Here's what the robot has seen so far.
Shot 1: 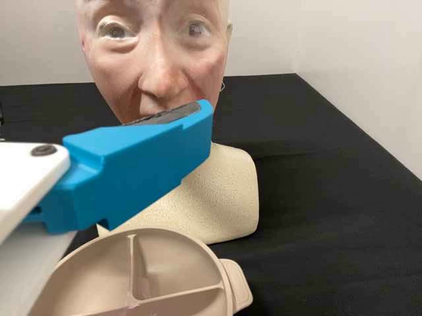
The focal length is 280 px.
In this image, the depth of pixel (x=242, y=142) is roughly 0.553 metres.
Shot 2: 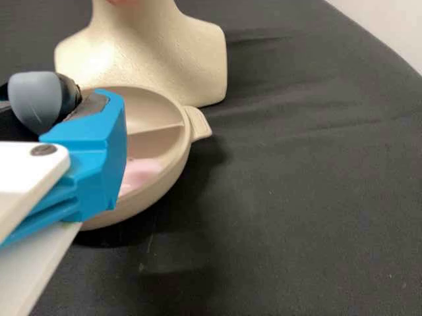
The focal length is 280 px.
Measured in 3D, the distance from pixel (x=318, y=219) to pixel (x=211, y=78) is 0.207 metres.
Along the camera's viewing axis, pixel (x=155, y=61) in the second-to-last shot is 0.199 metres out.
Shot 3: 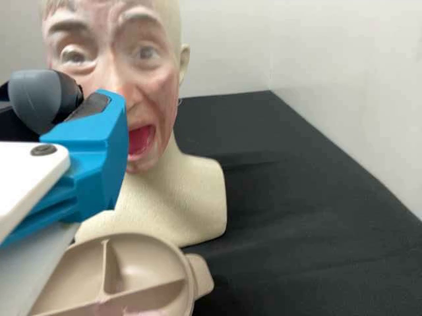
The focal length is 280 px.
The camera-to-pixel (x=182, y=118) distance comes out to 0.790 metres.
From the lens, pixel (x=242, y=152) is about 0.591 metres away.
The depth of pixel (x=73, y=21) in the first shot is 0.791 metres.
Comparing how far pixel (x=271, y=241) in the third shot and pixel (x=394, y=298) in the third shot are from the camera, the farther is pixel (x=271, y=241) in the third shot.
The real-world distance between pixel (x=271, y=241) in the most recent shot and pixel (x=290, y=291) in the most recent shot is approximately 0.071 metres.
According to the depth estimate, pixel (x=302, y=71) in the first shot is 0.857 metres from the camera.
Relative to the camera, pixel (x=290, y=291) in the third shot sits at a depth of 0.307 metres.
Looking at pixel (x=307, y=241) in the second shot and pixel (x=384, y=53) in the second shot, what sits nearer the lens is pixel (x=307, y=241) in the second shot.
